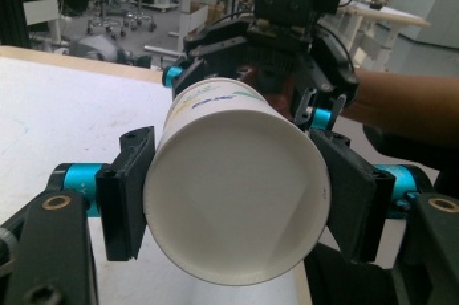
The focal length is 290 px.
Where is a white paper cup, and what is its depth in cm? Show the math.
Location: (238, 190)
Opposite edges: (155, 158), (327, 217)
Size in the image = √((327 - 155)² + (217 - 158)²) = 182 px
Actual size ≈ 5.3 cm
Depth = focal length · actual size / size in the image = 290 · 5.3 / 182 = 8.4 cm
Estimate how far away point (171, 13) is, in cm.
449.4
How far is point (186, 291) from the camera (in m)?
0.208
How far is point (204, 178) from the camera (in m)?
0.082
